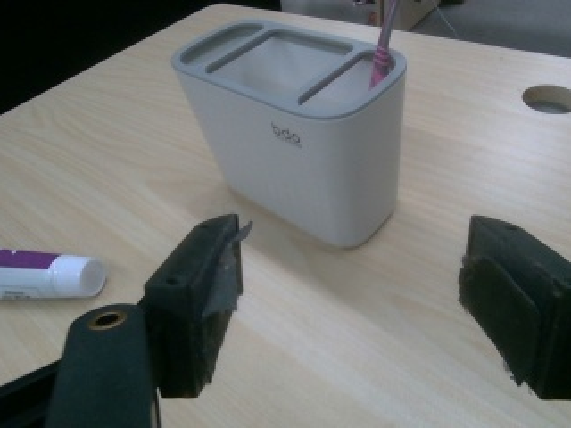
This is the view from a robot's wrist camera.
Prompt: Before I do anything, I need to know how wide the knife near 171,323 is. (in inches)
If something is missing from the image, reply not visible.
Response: not visible

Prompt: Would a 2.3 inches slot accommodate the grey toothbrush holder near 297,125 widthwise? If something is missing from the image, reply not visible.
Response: no

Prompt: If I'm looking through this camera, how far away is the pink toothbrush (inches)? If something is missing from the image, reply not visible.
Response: roughly 9 inches

